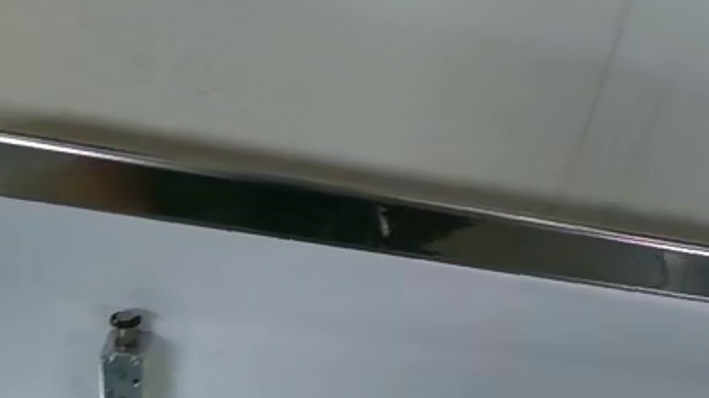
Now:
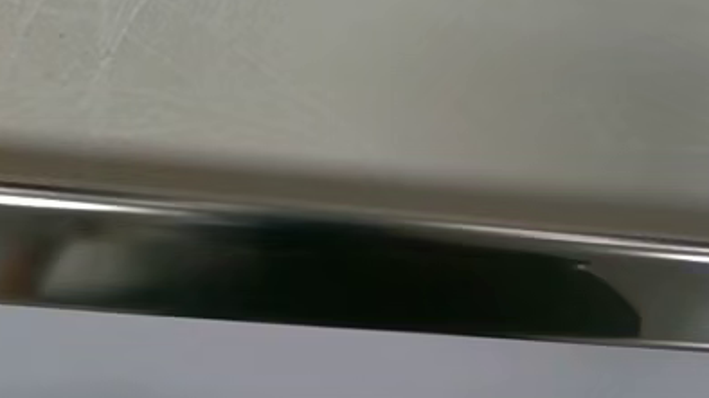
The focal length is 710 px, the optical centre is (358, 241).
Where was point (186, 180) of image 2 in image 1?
[200, 152]
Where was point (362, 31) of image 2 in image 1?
[313, 70]
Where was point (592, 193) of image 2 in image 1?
[450, 177]
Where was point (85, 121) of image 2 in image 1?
[142, 111]
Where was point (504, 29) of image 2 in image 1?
[398, 75]
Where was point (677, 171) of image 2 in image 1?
[503, 167]
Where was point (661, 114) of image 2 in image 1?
[493, 131]
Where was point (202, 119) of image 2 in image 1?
[213, 115]
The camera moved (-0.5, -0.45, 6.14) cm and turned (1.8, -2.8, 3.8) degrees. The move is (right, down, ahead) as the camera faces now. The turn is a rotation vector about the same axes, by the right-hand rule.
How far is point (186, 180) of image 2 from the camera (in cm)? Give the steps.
Same point in image 1: (200, 152)
Lens distortion: small
Corrected for the turn = (200, 152) rotated by (-1.8, 2.8, -3.8) degrees = (232, 185)
Shift in x = 232 - 186 = 46 px
Pixels from centre = 232 - 358 = -126 px
Depth = (focal length · move right - pixels from centre · move ahead) / shift = (710 · (-0.5) - (-126) · 6.14) / 46 = (-355 - (-773.64)) / 46 = 418.64 / 46 = 9.1 cm
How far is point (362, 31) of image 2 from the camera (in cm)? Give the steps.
Same point in image 1: (313, 70)
Lens distortion: small
Corrected for the turn = (313, 70) rotated by (-1.8, 2.8, -3.8) degrees = (338, 96)
Shift in y = 96 - 31 = 65 px
Pixels from centre = 96 - 241 = -145 px
Depth = (focal length · move down - pixels from centre · move ahead) / shift = (710 · (-0.45) - (-145) · 6.14) / 65 = (-319.5 - (-890.3)) / 65 = 570.8 / 65 = 8.8 cm
